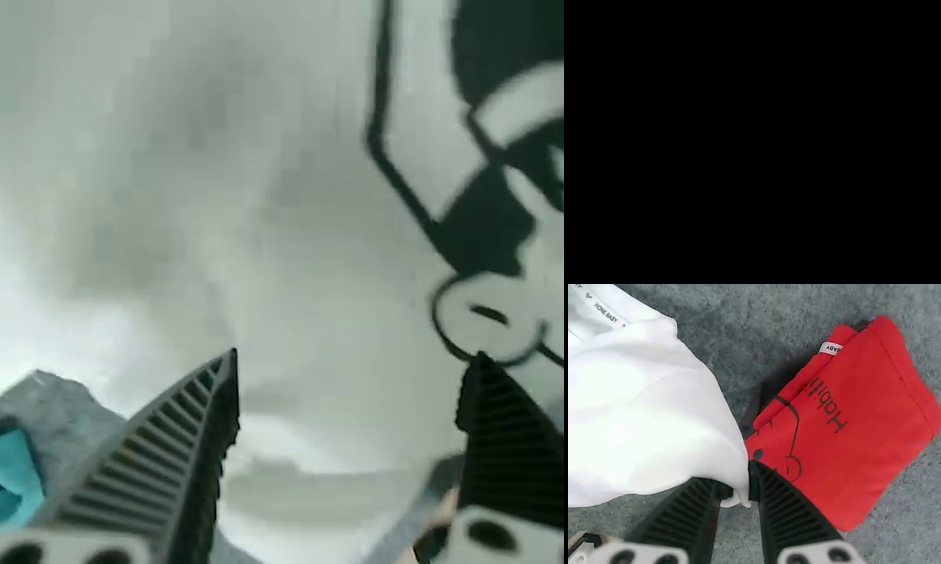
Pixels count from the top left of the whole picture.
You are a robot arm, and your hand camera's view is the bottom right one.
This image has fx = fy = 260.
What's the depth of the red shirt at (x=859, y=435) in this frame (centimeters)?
Its depth is about 26 cm.
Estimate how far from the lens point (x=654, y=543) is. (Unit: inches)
Maybe 3 in.
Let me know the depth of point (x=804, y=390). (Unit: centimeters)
About 24 cm from the camera.
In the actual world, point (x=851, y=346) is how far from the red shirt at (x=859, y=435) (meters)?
Roughly 0.09 m in a straight line.
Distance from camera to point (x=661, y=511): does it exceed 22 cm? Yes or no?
No.
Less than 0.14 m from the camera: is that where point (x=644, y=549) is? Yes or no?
Yes.
